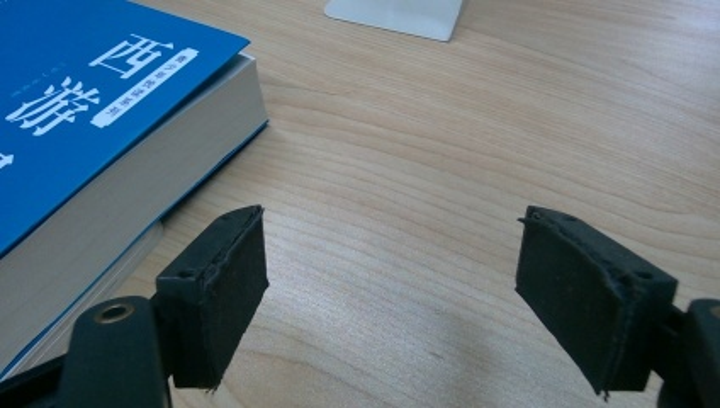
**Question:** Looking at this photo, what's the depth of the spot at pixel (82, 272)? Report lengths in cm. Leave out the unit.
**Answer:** 12.1

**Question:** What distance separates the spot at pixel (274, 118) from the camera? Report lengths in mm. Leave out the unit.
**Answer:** 185

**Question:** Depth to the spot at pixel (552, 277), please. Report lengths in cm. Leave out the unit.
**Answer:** 8.2

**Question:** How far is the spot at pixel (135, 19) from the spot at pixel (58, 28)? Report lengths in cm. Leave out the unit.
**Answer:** 3.1

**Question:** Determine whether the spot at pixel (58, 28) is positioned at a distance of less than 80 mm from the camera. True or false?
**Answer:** False.

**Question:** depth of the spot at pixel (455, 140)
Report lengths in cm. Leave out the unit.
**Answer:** 17.4

